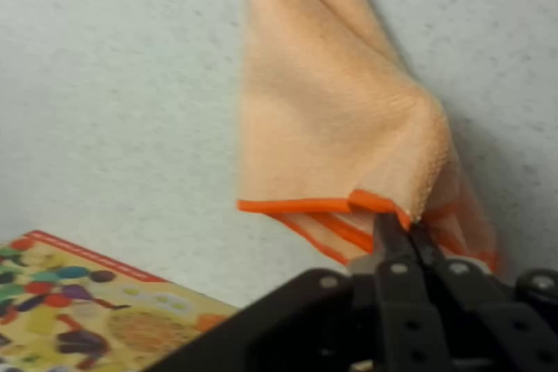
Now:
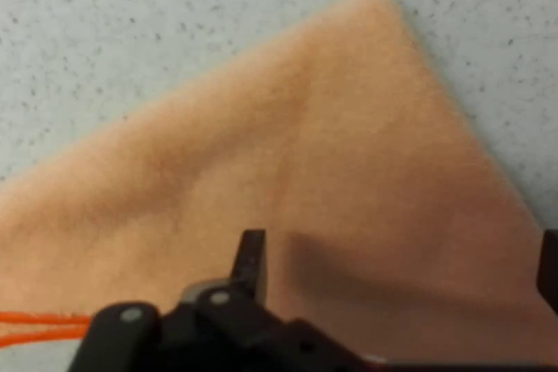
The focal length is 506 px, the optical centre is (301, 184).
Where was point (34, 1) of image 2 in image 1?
out of view
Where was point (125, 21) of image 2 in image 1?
out of view
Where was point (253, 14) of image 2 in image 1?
out of view
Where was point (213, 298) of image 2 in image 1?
on the gripper
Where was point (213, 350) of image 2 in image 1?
on the gripper
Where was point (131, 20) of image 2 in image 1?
out of view
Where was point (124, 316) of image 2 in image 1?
on the gripper
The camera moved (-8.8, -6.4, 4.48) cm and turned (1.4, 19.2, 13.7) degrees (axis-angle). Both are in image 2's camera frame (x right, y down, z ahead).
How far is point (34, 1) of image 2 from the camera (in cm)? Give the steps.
Same point in image 1: out of view, so can't triangulate
Depth ~ 16.8 cm
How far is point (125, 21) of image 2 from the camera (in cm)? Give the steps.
Same point in image 1: out of view, so can't triangulate
Depth ~ 16.9 cm
